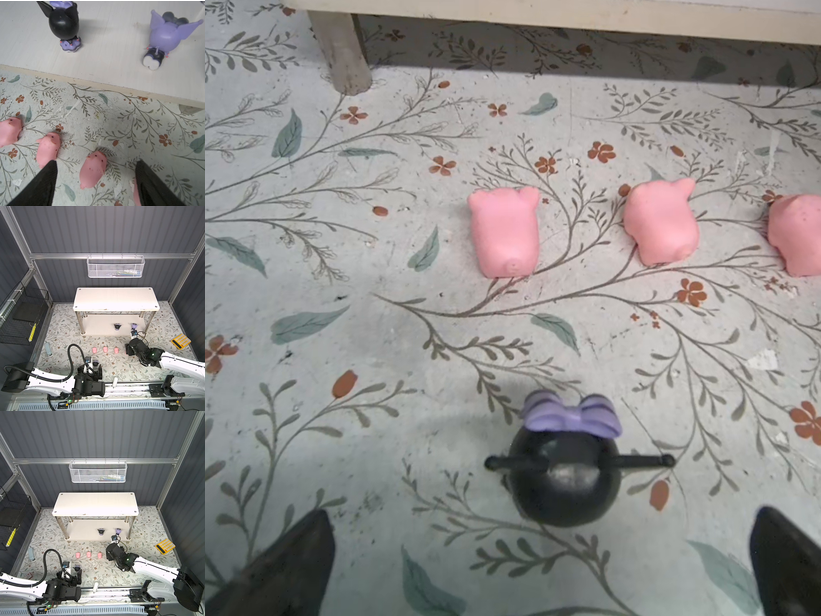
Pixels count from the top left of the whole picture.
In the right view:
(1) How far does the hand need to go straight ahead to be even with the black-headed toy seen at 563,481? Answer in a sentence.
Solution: The along-axis distance from the fingertips to the black-headed toy seen at 563,481 works out to 2.5 centimetres.
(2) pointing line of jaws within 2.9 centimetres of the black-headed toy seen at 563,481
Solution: Yes
